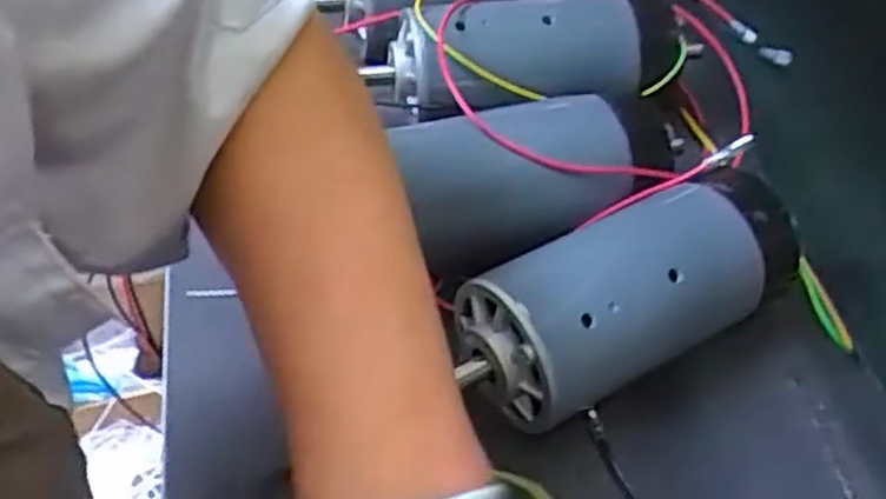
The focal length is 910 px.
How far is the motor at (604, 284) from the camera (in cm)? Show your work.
Endpoints: (490, 378), (788, 216)
Physical size: about 15.9 cm
Size in the image = sqrt((788 - 490)^2 + (378 - 216)^2) = 339 px
Distance = focal length * physical size / size in the image = 910 * 15.9 / 339 = 42.7 cm
